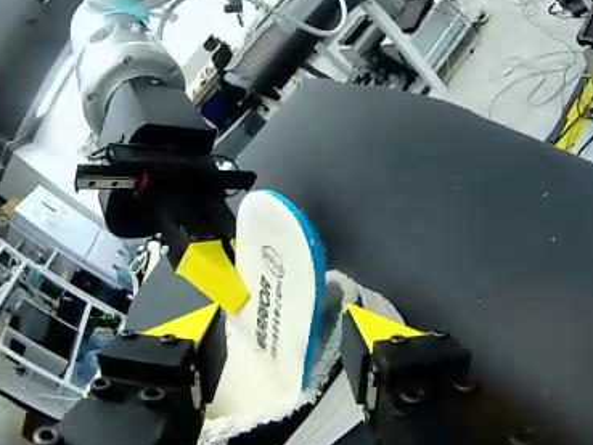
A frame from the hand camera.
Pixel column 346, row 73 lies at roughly 7 ft from the camera.
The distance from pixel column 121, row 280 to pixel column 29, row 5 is 12 ft.
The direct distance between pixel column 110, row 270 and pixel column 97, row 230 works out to 2 ft.
